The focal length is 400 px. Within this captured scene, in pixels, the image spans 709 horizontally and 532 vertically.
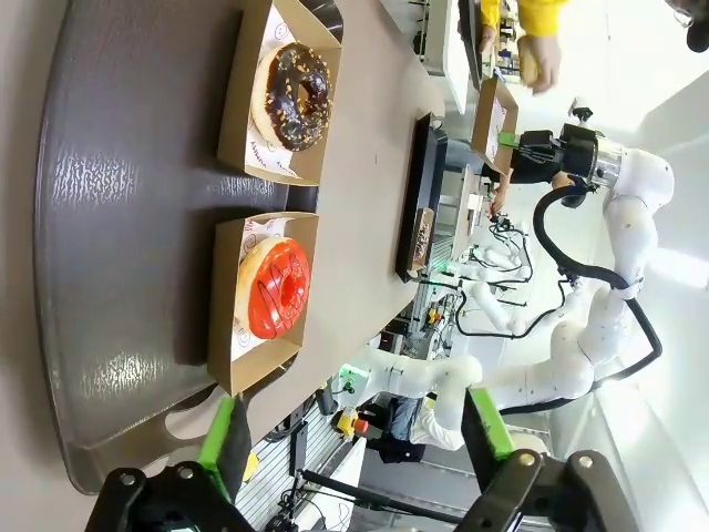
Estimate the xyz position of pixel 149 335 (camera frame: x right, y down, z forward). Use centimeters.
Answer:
(-14.2, 4.5, 25.1)

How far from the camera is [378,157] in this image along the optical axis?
2.054 feet

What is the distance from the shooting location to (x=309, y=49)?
300 mm

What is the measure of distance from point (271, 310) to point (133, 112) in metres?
0.197

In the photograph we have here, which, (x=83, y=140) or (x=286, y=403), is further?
(x=286, y=403)

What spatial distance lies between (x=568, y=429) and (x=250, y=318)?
4.717 m

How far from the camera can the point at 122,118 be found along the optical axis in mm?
193

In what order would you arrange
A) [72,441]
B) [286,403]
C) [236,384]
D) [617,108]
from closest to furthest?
[72,441] < [236,384] < [286,403] < [617,108]

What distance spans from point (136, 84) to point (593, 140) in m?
0.686

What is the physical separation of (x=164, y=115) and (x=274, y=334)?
0.207m

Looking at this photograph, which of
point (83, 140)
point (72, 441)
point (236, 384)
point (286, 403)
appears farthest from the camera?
point (286, 403)

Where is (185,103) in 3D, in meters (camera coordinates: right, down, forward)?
(-0.113, -0.112, 0.237)

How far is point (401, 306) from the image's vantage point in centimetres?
102.3

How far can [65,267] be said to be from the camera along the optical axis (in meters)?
0.180

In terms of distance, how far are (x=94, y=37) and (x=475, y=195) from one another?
2.680m

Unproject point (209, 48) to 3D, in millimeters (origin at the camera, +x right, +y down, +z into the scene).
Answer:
(-102, -158, 241)

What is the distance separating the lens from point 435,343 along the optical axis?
8.765 feet

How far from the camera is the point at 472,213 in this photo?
2.706 meters

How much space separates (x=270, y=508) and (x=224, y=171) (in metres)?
0.856

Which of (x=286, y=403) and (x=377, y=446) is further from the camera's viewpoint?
(x=377, y=446)

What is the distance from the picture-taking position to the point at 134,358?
0.241 meters

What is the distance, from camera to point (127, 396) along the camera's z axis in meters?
0.238

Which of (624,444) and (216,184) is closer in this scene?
(216,184)
